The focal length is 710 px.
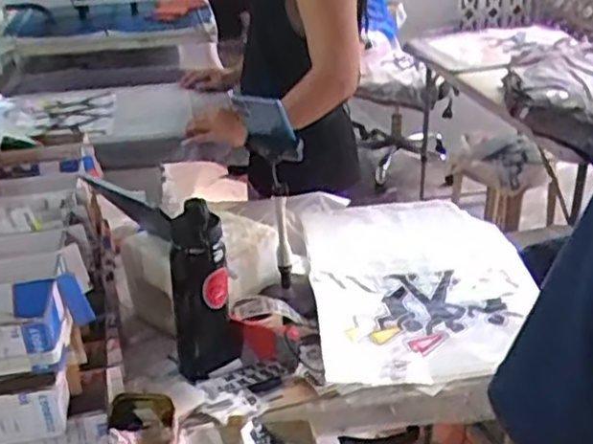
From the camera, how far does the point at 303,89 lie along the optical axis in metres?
1.462

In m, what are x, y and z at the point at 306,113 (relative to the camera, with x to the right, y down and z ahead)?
(0.020, -0.231, 1.509)

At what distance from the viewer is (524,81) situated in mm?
2018

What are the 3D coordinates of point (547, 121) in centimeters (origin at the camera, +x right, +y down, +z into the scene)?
(64.6, -26.0, 184.4)

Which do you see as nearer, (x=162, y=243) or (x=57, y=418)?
(x=57, y=418)

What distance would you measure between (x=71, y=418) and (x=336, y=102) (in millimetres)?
940

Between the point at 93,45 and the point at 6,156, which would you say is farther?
the point at 93,45

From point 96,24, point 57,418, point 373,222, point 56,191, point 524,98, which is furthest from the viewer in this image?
point 96,24

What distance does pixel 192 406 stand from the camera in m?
0.961

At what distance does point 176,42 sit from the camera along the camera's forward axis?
214.4 cm

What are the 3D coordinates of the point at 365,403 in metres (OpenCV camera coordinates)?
(0.097, 0.255, 1.001)

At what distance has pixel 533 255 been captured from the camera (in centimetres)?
138.1

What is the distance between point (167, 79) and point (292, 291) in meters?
1.004

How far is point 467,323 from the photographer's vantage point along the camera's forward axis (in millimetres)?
1156

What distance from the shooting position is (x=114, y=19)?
217.8 centimetres

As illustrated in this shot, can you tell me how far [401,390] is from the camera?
101.7 cm

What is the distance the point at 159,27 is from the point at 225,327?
1.416 meters

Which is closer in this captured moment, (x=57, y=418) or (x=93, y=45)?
(x=57, y=418)

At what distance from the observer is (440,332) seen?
1139mm

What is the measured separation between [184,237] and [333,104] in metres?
0.739

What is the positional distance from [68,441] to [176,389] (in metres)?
0.169

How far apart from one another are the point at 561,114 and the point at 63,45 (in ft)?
4.859

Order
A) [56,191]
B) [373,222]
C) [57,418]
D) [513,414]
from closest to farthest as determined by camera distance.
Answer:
[513,414]
[57,418]
[56,191]
[373,222]
